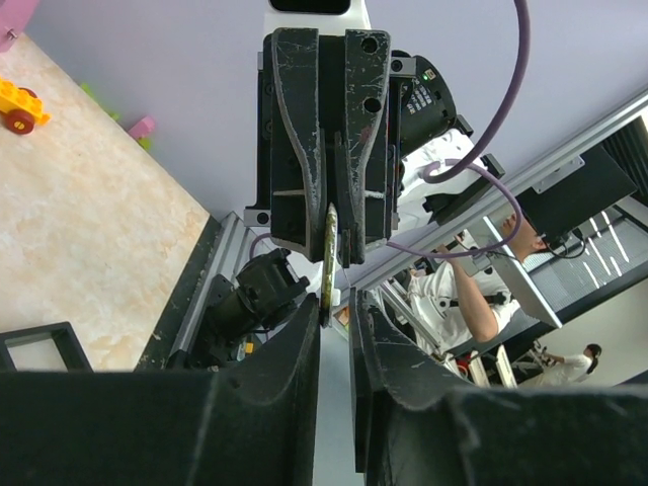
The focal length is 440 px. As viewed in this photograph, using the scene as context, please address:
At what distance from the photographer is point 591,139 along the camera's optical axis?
79.7 centimetres

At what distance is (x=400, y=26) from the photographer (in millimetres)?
721

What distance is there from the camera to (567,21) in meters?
0.716

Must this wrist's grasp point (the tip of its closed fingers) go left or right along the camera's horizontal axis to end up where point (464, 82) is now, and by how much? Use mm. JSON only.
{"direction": "right", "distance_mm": 244}

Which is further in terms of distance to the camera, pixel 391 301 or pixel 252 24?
pixel 391 301

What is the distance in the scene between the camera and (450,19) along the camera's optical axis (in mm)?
717

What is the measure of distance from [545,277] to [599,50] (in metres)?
4.646

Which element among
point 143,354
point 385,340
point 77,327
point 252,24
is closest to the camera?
point 385,340

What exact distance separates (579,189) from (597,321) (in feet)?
13.516

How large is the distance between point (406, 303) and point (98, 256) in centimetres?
114.6

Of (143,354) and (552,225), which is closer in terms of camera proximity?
(143,354)

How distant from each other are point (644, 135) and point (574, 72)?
3961 millimetres

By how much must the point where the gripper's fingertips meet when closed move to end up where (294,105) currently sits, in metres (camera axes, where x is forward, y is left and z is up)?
(0.039, 0.018, 0.078)

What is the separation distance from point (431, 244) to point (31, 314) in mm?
694

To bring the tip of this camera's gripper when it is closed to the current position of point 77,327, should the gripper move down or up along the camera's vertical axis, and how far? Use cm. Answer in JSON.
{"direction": "down", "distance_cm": 6.5}

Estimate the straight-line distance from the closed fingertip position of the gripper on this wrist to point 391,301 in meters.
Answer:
1.301

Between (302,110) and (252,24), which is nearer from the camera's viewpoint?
(302,110)

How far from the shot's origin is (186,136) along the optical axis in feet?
2.649

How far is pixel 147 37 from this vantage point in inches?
28.60

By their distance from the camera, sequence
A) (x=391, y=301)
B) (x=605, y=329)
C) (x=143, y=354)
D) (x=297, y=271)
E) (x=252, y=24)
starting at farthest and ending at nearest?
(x=605, y=329)
(x=391, y=301)
(x=252, y=24)
(x=297, y=271)
(x=143, y=354)

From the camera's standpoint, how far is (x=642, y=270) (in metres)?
4.216

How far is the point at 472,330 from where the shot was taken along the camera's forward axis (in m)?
1.512

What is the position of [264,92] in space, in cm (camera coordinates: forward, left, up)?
(21.5, 2.9, 7.3)

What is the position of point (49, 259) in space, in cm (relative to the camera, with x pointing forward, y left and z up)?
(46.1, 28.5, -1.7)

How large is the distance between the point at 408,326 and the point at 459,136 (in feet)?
3.597

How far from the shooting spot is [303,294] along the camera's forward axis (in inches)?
21.75

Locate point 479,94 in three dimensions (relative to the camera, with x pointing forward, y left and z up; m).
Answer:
(0.776, -0.280, 0.267)
